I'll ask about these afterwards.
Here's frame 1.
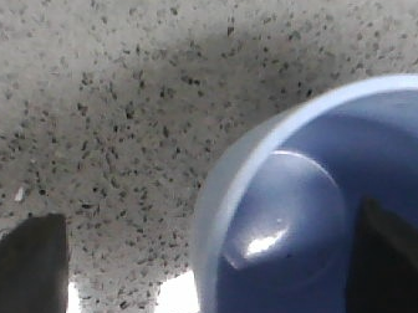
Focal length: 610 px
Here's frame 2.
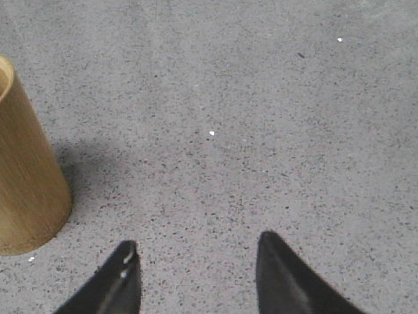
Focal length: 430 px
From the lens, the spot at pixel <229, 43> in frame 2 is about 50.0 centimetres away.
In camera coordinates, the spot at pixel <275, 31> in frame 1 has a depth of 21.2 centimetres.
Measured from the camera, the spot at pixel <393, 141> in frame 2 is 38.6 centimetres away.
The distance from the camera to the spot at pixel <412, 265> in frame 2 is 30.7 centimetres.
